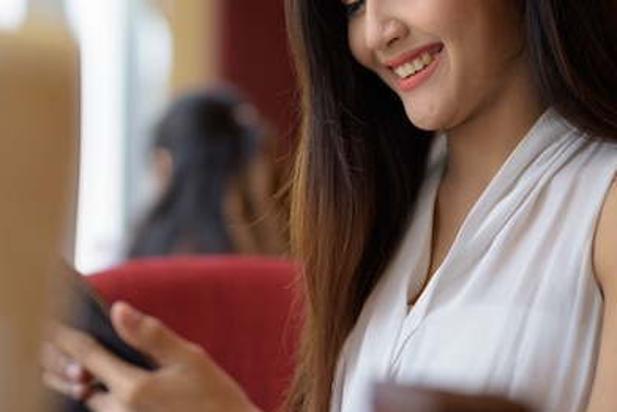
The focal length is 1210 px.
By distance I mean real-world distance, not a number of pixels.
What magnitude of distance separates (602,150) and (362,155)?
29 cm

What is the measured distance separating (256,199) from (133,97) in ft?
8.65

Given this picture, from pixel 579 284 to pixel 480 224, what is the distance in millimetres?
136

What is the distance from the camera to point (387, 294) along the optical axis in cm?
134

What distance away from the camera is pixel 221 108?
3107 mm

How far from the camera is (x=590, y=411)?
1017 millimetres

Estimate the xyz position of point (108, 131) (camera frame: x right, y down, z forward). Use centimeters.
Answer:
(-81, -30, 487)

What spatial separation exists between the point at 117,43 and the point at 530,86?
12.8 ft

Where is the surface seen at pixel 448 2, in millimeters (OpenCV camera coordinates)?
(141, -205, 1222)

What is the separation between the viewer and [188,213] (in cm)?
294

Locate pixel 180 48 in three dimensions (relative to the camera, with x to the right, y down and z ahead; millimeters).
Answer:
(-642, -793, 6048)

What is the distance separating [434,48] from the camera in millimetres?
1248

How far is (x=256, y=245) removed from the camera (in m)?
2.96

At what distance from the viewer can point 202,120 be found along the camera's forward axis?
3.08 m

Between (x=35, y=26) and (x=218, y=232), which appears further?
(x=218, y=232)

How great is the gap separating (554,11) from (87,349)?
778 millimetres

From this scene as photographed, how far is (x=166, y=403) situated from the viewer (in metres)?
0.56

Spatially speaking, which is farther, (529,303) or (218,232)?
(218,232)

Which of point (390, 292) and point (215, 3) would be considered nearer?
point (390, 292)

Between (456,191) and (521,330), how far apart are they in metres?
0.28

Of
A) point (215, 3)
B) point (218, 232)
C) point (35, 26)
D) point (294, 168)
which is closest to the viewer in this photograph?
point (35, 26)

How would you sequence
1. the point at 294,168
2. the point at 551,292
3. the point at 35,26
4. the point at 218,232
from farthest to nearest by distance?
the point at 218,232 > the point at 294,168 > the point at 551,292 > the point at 35,26

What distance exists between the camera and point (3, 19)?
422mm
